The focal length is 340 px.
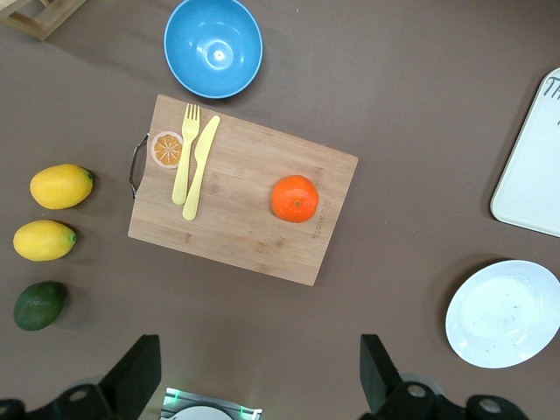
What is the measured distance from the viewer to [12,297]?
1.943ft

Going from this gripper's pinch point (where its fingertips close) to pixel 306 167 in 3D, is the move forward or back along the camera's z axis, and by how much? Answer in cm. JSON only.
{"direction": "forward", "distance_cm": 38.9}

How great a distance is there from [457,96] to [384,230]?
25.0cm

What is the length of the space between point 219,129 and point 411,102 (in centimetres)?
31.4

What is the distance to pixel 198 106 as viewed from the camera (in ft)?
1.690

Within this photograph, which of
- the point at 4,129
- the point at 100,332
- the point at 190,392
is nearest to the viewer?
the point at 4,129

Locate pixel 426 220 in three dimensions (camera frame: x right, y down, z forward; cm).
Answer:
(25.5, 1.3, 59.9)

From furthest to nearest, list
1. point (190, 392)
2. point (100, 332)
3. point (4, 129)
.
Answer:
point (190, 392) > point (100, 332) > point (4, 129)

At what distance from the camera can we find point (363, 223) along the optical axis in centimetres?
59.4

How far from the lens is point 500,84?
54.9 cm

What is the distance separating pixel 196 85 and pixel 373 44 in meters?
0.280

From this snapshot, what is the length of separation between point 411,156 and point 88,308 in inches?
24.70

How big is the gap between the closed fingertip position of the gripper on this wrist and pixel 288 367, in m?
0.548

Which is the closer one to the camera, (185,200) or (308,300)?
(185,200)

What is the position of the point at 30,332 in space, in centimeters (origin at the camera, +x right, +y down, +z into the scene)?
(-45.9, 21.7, 61.1)

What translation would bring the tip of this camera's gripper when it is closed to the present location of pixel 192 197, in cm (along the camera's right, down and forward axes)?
(-13.6, -8.9, 38.8)

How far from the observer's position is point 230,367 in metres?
0.651

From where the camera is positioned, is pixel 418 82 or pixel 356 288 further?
pixel 356 288

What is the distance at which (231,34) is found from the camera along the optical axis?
495 mm

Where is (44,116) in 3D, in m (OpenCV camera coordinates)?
(-0.373, -0.151, 0.525)

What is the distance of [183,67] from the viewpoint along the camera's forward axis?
0.488 metres

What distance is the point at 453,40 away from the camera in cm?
53.0

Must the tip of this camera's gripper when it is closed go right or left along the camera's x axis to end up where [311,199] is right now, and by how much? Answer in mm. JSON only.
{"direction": "right", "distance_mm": 52}

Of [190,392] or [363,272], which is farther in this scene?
[190,392]

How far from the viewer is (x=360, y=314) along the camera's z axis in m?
0.637

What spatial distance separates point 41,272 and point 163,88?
0.382 metres

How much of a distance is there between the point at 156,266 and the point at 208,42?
1.232 feet
